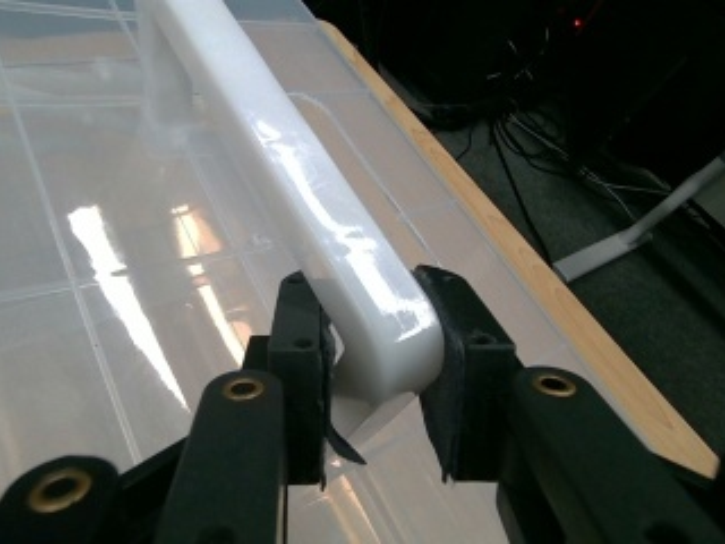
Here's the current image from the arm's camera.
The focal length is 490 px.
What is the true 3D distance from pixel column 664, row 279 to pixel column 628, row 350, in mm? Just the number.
368

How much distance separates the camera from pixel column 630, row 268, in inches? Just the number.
61.8

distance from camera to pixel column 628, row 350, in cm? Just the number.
137.3

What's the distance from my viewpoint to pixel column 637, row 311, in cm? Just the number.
146.9

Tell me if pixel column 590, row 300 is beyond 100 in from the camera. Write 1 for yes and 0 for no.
0

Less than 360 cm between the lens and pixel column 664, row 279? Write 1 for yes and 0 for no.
1

